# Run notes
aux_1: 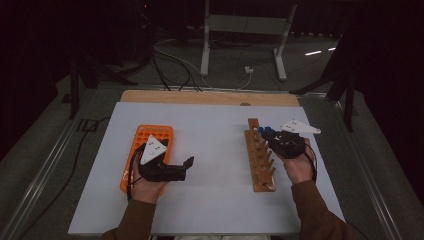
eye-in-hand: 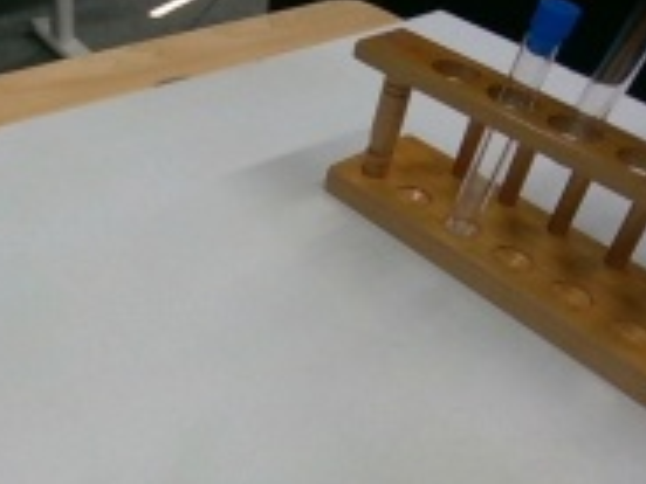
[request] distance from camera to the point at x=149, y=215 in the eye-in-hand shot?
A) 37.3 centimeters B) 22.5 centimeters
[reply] A
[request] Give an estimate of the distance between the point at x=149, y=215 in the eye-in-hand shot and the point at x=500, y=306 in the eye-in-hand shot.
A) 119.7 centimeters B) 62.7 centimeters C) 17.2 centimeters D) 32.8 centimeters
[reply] C
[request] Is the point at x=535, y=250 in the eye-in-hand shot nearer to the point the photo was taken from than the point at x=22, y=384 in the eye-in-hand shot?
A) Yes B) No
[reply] B
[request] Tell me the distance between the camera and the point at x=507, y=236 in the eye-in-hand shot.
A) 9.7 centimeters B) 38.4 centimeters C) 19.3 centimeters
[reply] B
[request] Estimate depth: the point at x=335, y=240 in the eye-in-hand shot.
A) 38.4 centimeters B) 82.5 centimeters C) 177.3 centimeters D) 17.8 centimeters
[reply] A
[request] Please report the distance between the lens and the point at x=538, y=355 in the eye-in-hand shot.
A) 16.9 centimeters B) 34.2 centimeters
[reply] B
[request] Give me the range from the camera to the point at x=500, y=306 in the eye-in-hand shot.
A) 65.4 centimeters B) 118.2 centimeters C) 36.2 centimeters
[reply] C
